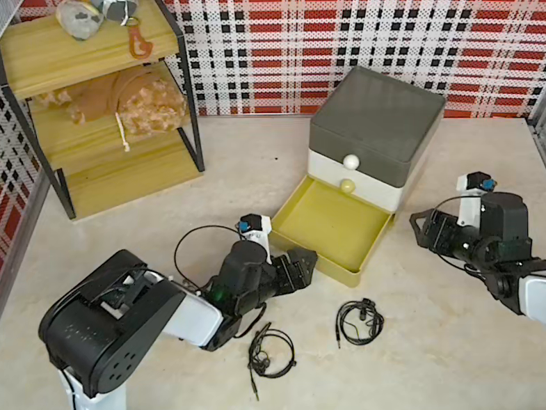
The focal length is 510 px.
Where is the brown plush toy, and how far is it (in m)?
(145, 101), 0.899 m
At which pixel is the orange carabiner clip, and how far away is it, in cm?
(146, 50), 86.8 cm
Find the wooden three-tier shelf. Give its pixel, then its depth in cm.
(106, 123), 96.8 cm
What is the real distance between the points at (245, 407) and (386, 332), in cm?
27.6
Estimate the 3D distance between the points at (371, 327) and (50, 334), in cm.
57.1
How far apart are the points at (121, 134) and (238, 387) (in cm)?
49.7
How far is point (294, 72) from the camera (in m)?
1.205
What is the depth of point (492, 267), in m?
0.706
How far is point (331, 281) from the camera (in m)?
0.975
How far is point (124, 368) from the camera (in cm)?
50.2
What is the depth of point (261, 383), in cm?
84.8
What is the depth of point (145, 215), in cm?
107.4
